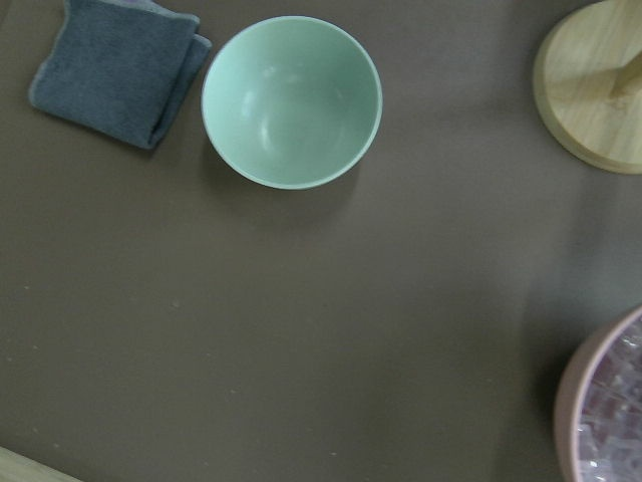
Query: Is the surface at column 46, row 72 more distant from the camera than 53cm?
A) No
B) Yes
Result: A
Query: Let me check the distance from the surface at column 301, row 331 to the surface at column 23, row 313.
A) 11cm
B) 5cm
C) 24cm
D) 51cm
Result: C
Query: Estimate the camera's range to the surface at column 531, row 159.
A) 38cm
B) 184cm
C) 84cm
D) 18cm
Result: A
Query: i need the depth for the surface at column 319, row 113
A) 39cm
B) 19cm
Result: A
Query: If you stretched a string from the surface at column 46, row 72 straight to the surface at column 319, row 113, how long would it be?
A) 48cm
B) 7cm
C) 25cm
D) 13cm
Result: C
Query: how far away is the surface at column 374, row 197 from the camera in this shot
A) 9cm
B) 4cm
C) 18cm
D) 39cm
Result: D
